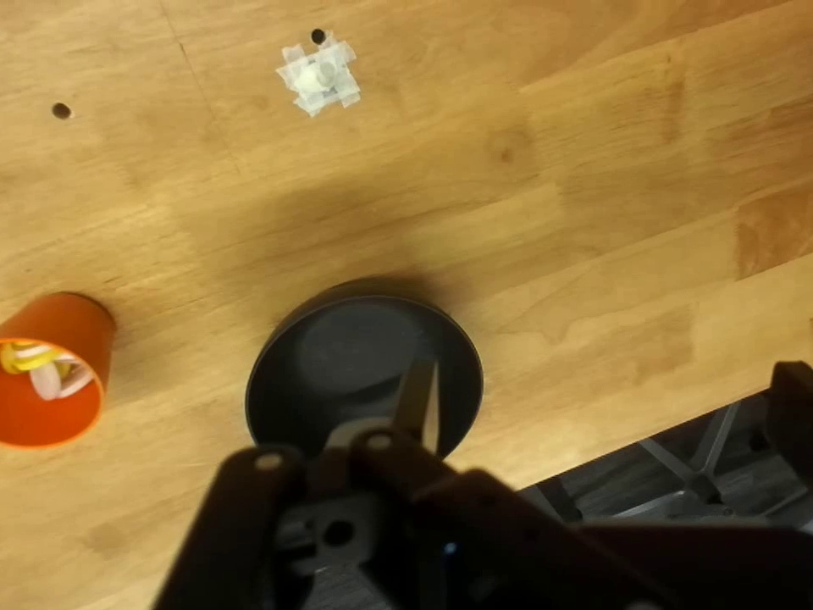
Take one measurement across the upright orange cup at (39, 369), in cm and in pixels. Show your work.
Actual size ≈ 7.7 cm
Edge pixels: (1, 325), (89, 428)
Size in pixels = √((89 - 1)² + (428 - 325)²) = 135 px
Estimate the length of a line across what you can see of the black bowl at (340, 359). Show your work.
Actual size ≈ 16.4 cm
Edge pixels: (251, 374), (483, 375)
Size in pixels = √((483 - 251)² + (375 - 374)²) = 232 px
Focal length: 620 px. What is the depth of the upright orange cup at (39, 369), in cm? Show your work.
Distance = focal length · actual size / size in pixels = 620 · 7.7 / 135 = 35.4 cm
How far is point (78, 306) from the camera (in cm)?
40.8
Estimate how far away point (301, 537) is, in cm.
10.9
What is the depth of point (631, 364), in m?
0.587
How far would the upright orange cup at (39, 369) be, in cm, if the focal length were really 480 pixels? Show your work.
Distance = focal length · actual size / size in pixels = 480 · 7.7 / 135 = 27.4 cm
